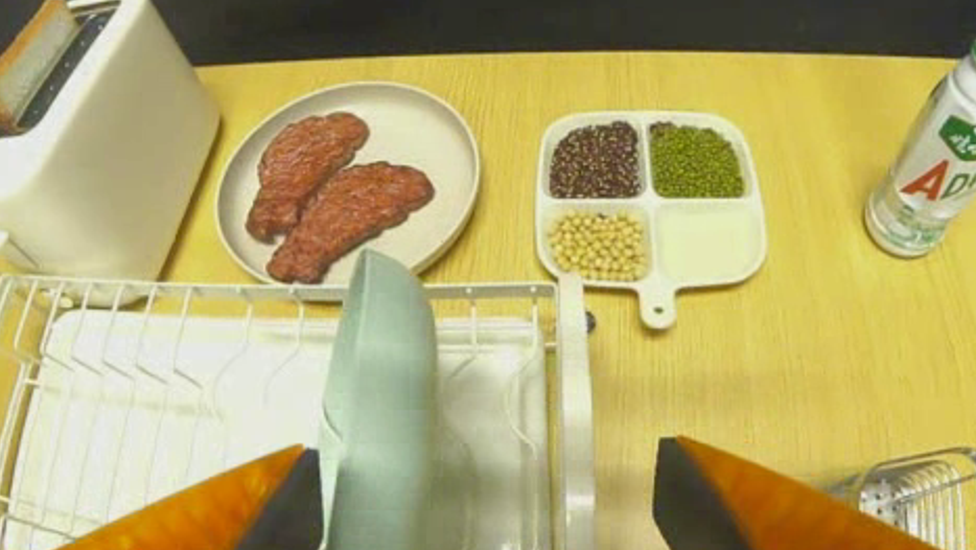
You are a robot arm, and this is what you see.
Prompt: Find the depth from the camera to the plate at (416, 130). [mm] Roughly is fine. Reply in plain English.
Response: From the viewpoint of this photo, the plate at (416, 130) is 531 mm away.

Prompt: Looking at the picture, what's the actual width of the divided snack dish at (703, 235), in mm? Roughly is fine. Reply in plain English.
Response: The real width of the divided snack dish at (703, 235) is roughly 157 mm.

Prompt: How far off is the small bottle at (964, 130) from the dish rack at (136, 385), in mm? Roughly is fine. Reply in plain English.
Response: The actual distance between the dish rack at (136, 385) and the small bottle at (964, 130) is close to 541 mm.

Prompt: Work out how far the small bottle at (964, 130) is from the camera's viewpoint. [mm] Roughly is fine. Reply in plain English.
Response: The z-distance from the camera to the small bottle at (964, 130) is 322 mm.

